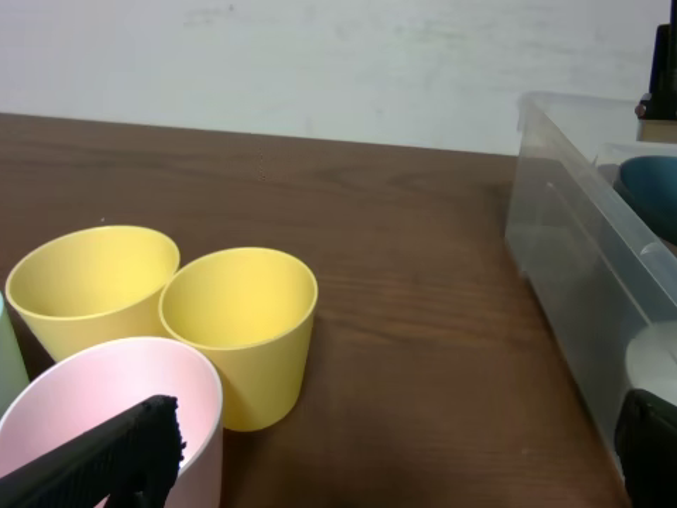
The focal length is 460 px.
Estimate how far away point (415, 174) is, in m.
0.55
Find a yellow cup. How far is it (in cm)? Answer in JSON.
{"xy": [240, 297], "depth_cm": 27.4}
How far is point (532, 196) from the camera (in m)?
0.37
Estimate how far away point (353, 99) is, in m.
0.57
